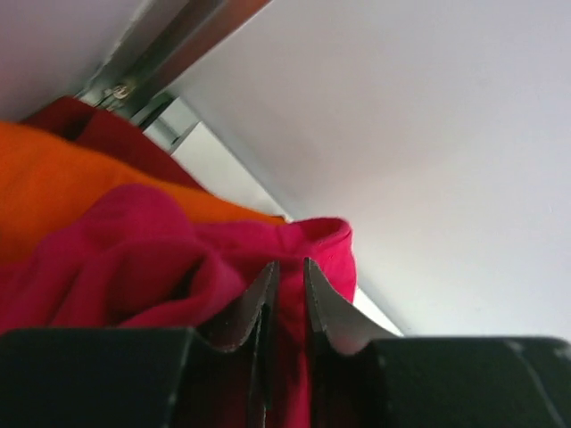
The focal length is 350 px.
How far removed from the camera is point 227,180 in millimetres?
243

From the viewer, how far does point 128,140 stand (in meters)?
0.184

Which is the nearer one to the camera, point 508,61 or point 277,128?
point 508,61

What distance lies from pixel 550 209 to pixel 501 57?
0.296ft

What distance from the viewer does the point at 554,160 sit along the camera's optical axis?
0.521ft

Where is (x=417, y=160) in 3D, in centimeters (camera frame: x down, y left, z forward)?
(-3.1, -7.0, 19.2)

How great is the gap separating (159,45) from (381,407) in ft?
0.679

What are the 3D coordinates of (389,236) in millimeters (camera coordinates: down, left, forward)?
(16, -75, 266)

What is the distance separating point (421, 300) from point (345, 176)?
166mm

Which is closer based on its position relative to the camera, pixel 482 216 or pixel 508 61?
pixel 508 61

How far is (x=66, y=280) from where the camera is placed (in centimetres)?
11.2

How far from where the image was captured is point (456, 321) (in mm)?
328

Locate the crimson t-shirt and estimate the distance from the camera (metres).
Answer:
(134, 259), 0.116 metres

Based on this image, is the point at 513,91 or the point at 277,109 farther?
the point at 277,109

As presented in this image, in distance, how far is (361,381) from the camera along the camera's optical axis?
3.1 cm

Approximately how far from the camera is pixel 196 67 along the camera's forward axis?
207 millimetres

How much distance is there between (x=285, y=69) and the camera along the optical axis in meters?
0.184

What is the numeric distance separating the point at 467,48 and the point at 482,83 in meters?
0.017
